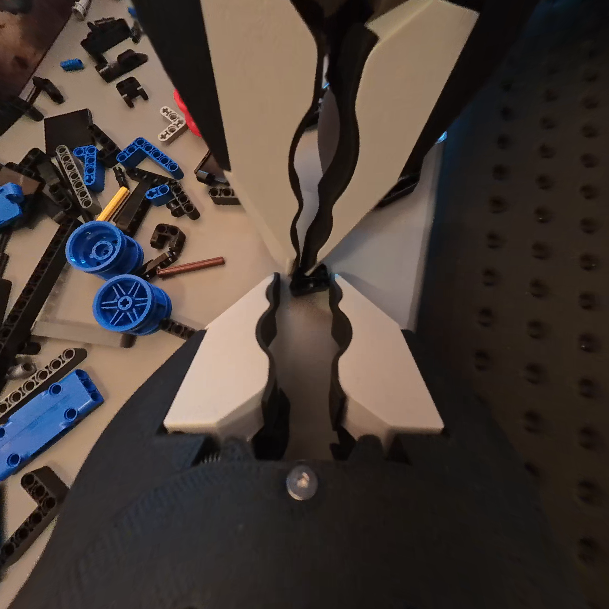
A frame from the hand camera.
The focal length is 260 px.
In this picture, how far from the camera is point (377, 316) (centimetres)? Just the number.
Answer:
10.0
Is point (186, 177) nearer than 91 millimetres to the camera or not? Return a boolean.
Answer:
false
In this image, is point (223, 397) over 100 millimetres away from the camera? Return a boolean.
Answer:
false
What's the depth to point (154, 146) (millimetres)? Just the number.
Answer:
180
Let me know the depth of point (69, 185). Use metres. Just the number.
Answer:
0.172
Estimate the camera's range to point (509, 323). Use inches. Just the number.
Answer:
5.0
